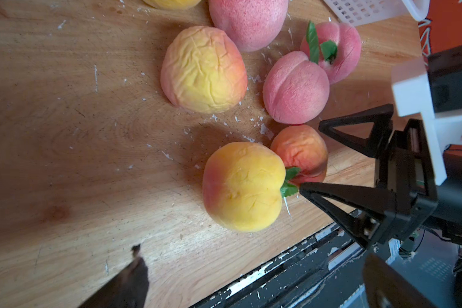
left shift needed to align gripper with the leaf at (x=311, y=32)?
No.
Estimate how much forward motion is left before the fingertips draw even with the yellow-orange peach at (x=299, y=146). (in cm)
12.8 cm.
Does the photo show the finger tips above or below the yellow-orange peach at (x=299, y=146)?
Below.
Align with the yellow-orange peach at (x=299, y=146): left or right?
Right.
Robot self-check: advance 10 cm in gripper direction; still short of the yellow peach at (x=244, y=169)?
No.
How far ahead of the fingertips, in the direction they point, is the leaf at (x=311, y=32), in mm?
187 mm.
